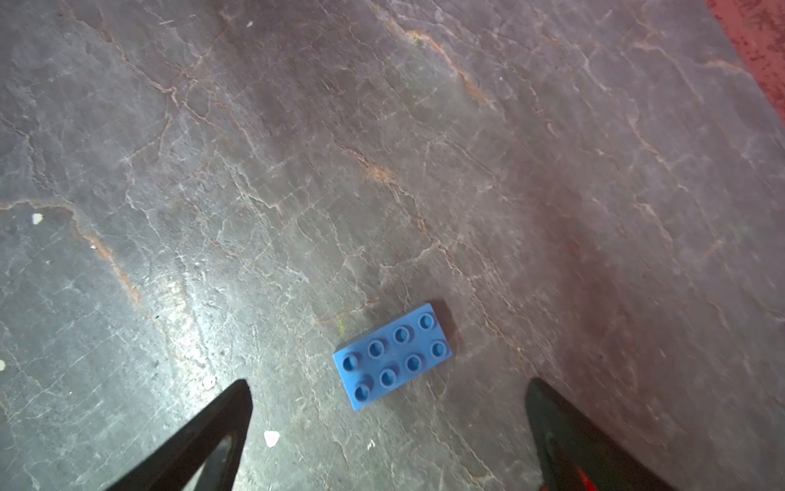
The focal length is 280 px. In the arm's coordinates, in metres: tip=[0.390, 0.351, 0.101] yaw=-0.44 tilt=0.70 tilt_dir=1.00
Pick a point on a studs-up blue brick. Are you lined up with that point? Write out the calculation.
Studs-up blue brick: pixel (388, 356)
Spot straight below the gripper: (376, 361)
Gap right in the picture ≈ 0.007 m
Gap up in the picture ≈ 0.002 m
Picture right, in the arm's axes = (cos(yaw), sin(yaw)) = (cos(-0.44), sin(-0.44)) = (0.905, -0.426)
Picture up, in the arm's axes = (-sin(yaw), cos(yaw)) = (0.426, 0.905)
Move = gap right × picture right + gap up × picture up = 0.007 × (0.905, -0.426) + 0.002 × (0.426, 0.905) = (0.007, -0.001) m
New position = tip + move = (0.390, 0.351) + (0.007, -0.001) = (0.397, 0.350) m
Length of the move = √(0.007² + (-0.001)²) = 0.007 m
Lined up (within 0.02 m)? 0.007 < 0.02, so yes
